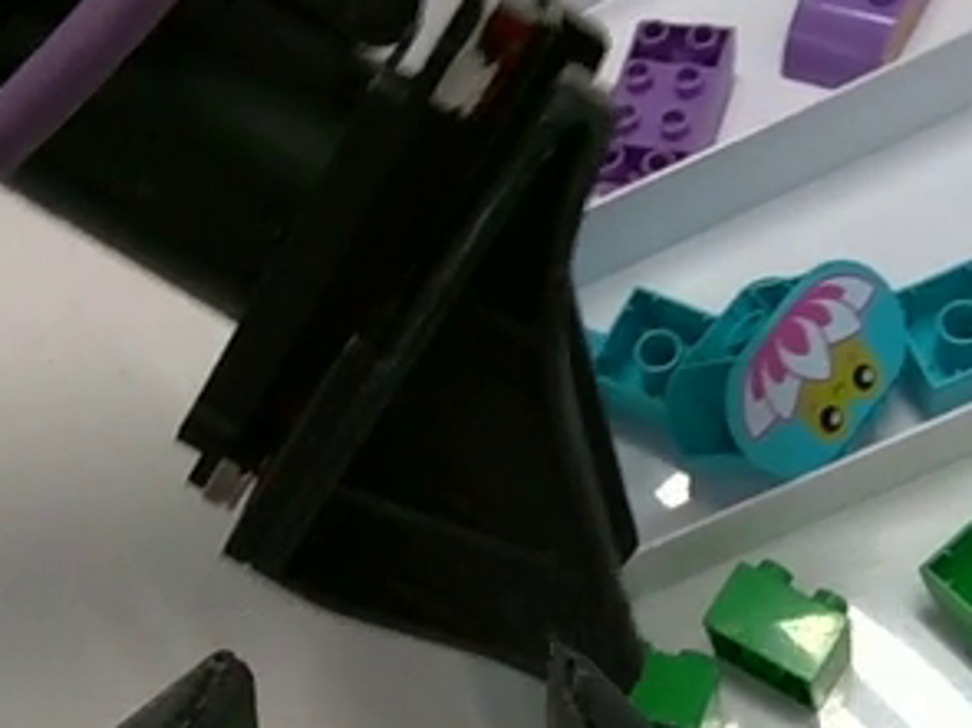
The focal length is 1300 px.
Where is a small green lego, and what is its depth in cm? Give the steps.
Position in the image: (785, 637)
Edges: (759, 675), (801, 590)
Size in the image = √((801 - 759)² + (675 - 590)²) = 95 px
Actual size ≈ 2.4 cm
Depth = focal length · actual size / size in the image = 1300 · 2.4 / 95 = 32.8 cm
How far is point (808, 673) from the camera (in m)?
0.312
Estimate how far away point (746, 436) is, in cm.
32.5
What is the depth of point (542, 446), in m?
0.231
